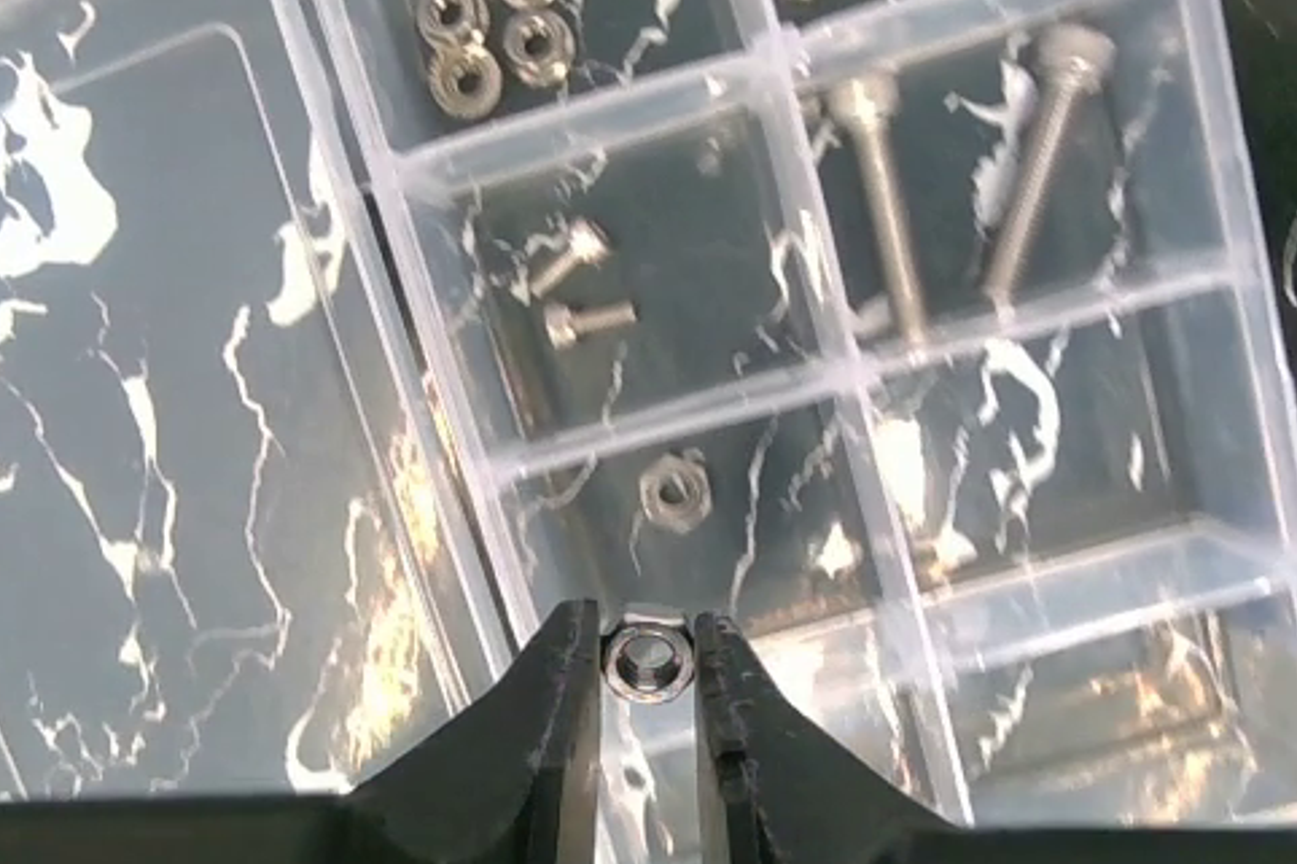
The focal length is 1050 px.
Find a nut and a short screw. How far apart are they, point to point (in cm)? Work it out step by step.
Nut: at (450, 9), depth ≈ 19.5 cm
Short screw: at (587, 246), depth ≈ 20.2 cm
Offset in the image plane ≈ 5.0 cm
Depth offset = 20.2 − 19.5 = 0.7 cm
Total distance = √(offset in the image plane² + depth offset²) = √(5.0² + 0.7²) = 5.0 cm
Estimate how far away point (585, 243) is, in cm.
20.2
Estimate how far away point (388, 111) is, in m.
0.198
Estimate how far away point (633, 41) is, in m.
0.196
